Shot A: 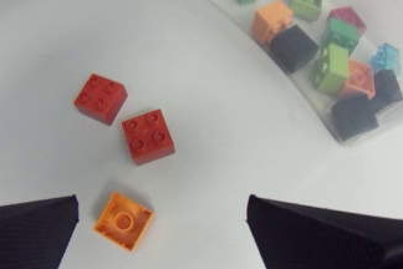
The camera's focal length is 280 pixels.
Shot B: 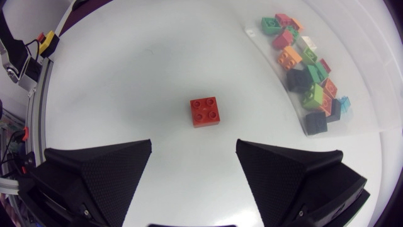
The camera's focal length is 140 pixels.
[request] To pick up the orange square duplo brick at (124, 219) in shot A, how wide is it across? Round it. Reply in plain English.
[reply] Close to 3 cm.
